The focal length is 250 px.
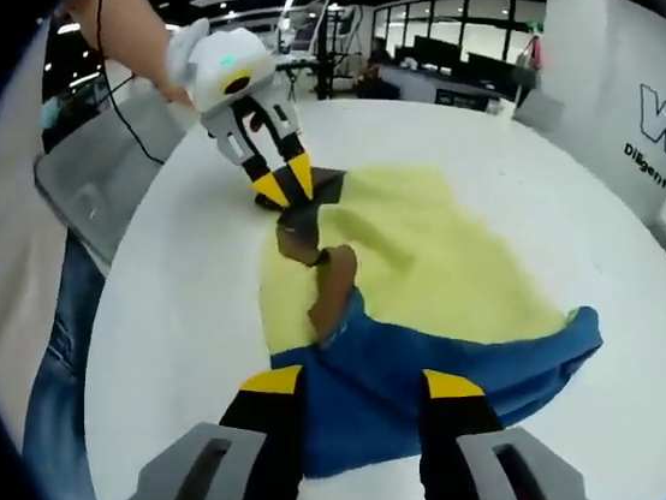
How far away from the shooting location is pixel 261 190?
0.24m

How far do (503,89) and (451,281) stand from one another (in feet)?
9.15

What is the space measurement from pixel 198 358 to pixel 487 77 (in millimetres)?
3208

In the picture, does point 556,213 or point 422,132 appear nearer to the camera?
point 556,213

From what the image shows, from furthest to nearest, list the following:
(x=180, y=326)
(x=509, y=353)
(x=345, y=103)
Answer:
(x=345, y=103)
(x=180, y=326)
(x=509, y=353)

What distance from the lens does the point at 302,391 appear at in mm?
95

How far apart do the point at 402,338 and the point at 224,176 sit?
30.8 cm

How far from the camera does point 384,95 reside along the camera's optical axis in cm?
232.2

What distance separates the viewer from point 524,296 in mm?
160

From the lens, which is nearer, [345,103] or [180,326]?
[180,326]

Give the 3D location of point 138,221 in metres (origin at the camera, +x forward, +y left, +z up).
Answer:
(0.264, 0.258, 0.038)

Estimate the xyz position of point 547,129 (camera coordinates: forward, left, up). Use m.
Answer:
(1.336, -1.699, 1.009)

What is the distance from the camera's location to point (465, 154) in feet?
1.32

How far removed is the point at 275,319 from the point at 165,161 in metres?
0.45

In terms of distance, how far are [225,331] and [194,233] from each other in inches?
4.94

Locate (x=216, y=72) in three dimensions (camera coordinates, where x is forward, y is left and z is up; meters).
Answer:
(0.138, 0.087, 0.128)

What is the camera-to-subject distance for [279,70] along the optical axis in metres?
0.63

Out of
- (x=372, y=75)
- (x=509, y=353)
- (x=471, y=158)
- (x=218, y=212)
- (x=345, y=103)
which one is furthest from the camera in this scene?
(x=372, y=75)

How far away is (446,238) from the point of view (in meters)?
0.21

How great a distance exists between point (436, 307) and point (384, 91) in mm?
2785

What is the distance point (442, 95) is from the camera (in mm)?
1755

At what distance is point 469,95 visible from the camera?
1735 mm

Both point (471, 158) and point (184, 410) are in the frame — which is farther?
point (471, 158)
